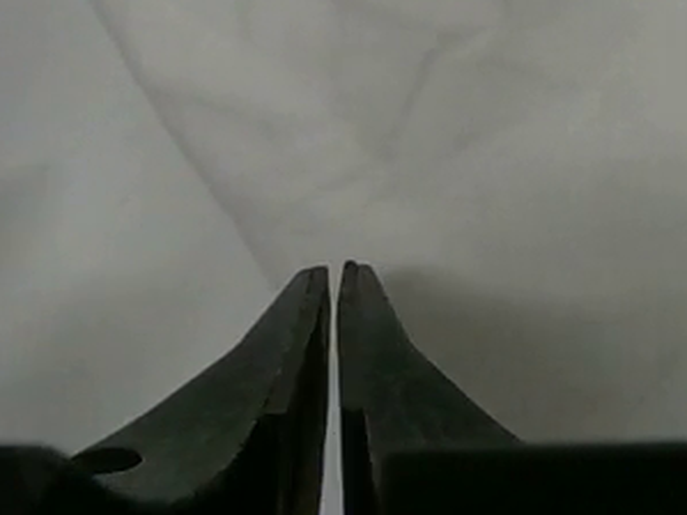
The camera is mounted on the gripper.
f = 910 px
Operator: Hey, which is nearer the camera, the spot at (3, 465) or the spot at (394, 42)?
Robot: spot at (3, 465)
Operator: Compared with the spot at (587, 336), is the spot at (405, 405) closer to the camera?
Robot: yes
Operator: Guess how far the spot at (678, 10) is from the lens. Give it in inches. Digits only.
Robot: 5.7
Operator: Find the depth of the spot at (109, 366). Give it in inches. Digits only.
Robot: 9.8
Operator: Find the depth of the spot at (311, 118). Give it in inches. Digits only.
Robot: 7.4
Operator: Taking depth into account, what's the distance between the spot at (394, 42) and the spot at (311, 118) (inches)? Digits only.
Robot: 1.0
